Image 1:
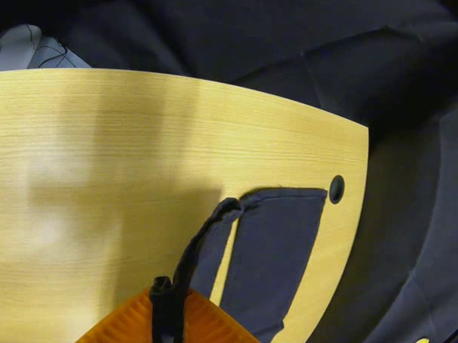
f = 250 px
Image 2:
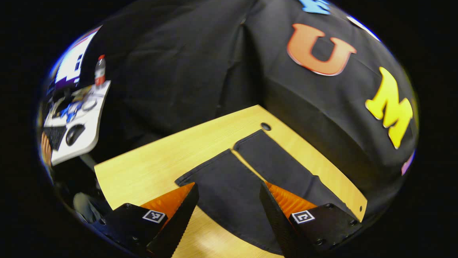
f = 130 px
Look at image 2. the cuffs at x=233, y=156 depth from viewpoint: 34.5 centimetres
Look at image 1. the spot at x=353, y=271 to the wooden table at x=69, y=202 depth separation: 31.4 centimetres
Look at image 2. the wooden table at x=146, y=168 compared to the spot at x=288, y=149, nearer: the wooden table at x=146, y=168
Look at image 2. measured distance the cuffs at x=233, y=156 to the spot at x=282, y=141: 25.5 centimetres
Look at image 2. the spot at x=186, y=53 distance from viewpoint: 52.6 centimetres
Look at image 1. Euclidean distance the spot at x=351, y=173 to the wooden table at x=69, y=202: 52.3 centimetres
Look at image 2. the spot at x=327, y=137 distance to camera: 50.5 centimetres
